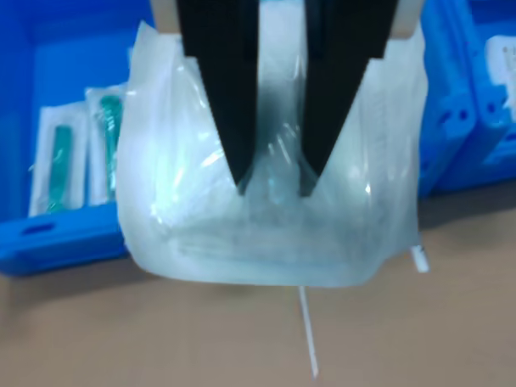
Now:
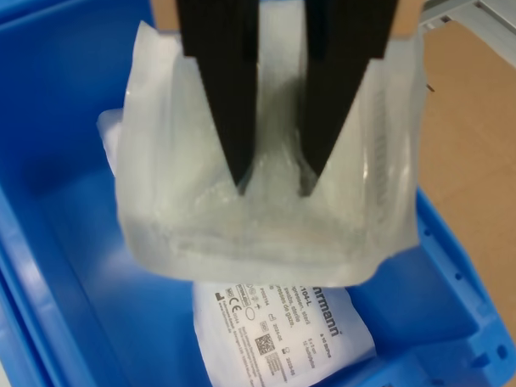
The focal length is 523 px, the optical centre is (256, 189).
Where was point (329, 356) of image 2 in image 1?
out of view
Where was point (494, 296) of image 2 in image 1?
out of view
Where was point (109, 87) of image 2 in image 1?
out of view
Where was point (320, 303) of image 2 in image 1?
out of view
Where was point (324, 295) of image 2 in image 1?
out of view
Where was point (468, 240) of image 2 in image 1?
out of view
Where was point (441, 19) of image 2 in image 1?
out of view
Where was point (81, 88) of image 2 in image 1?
out of view
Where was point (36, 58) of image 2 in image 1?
out of view
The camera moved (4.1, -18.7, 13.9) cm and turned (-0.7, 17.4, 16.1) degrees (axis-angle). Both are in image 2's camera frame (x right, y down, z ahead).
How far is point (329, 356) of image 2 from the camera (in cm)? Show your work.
Match in image 1: out of view, so can't triangulate
Depth by eye ≈ 26.9 cm
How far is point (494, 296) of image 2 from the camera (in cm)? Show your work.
Match in image 1: out of view, so can't triangulate
Depth by eye ≈ 32.5 cm
